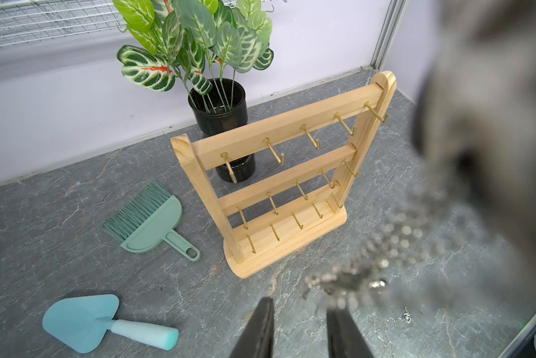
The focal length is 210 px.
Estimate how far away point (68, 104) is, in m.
0.430
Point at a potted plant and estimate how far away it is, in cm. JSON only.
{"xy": [189, 33], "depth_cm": 29.2}
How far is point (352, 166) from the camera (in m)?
0.332
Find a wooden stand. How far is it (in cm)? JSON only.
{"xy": [261, 241], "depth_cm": 38.8}
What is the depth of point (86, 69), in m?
0.410
